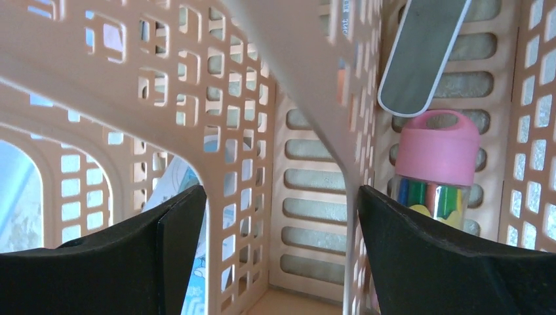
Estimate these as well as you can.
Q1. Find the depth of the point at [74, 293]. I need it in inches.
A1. 2.3in

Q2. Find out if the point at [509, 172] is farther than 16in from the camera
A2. no

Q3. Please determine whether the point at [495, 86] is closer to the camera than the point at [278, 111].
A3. yes

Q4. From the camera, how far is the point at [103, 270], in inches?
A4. 2.6in

